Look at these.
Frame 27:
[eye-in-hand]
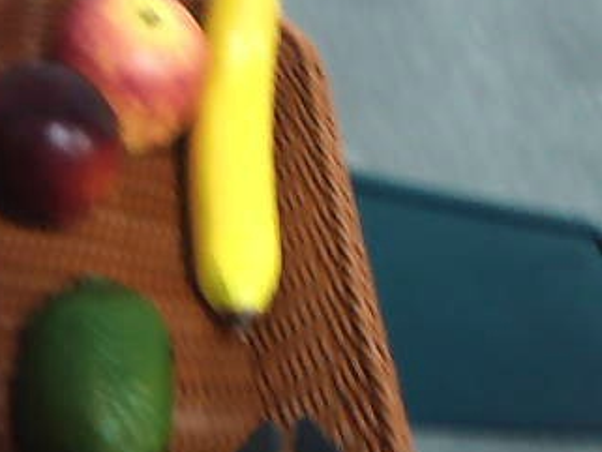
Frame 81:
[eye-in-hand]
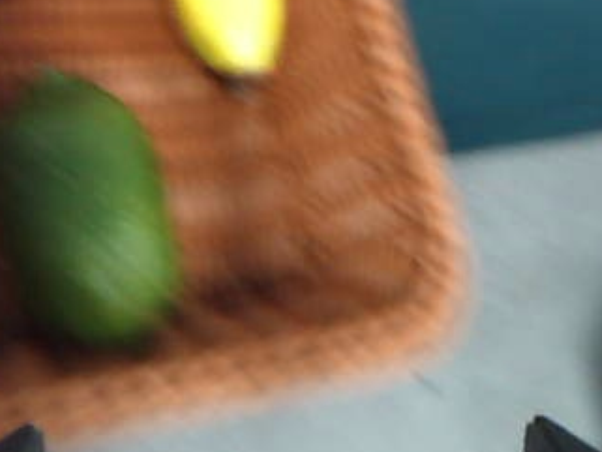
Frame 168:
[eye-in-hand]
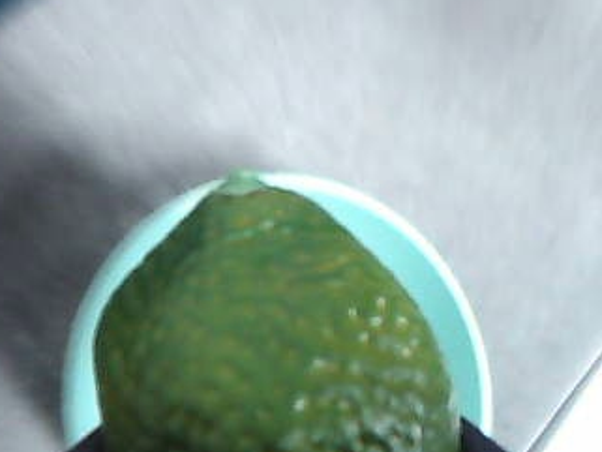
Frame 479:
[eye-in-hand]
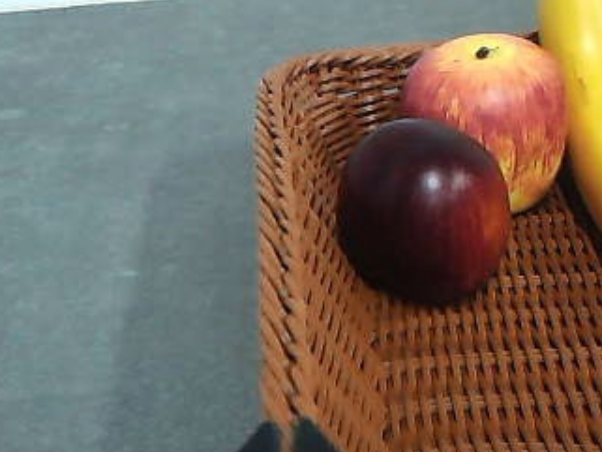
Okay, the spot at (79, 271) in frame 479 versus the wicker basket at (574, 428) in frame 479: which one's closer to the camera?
wicker basket at (574, 428) in frame 479

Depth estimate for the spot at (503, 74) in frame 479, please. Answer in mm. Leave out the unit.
333

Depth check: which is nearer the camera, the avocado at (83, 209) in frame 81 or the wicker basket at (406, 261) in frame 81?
avocado

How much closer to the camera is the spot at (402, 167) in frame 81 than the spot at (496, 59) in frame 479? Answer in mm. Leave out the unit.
56

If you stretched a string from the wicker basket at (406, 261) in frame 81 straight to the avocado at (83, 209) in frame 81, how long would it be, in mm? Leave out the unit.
105

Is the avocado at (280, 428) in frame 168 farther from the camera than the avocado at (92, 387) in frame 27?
no

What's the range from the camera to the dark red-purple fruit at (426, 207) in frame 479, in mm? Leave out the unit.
290

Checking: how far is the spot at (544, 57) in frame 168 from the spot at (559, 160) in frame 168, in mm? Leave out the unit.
46

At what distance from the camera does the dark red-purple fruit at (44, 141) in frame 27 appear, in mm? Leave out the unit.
325

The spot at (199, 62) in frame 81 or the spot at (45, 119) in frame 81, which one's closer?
spot at (45, 119) in frame 81

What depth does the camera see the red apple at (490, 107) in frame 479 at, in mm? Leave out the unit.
328

